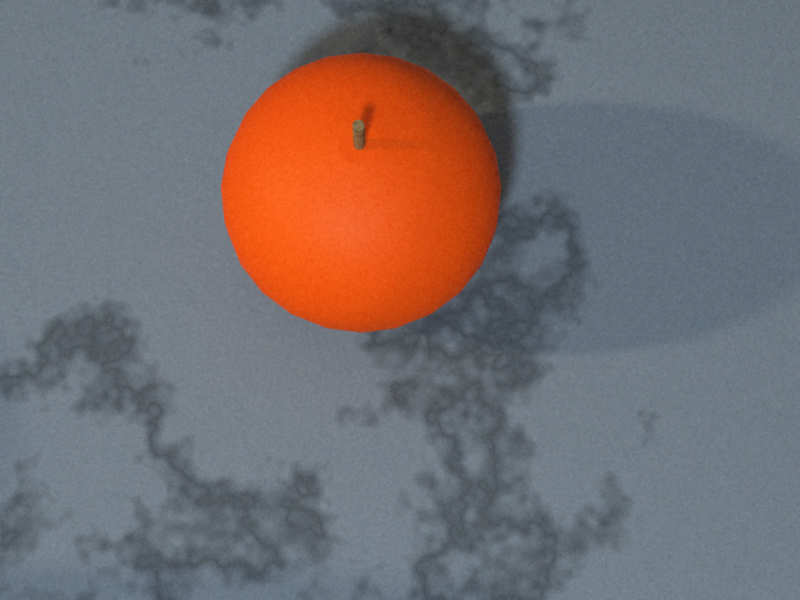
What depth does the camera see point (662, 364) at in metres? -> 0.370 m
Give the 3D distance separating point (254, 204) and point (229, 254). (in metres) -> 0.050 m
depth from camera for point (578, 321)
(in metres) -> 0.373 m
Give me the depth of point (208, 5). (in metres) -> 0.397 m
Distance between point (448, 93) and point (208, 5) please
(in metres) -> 0.090 m
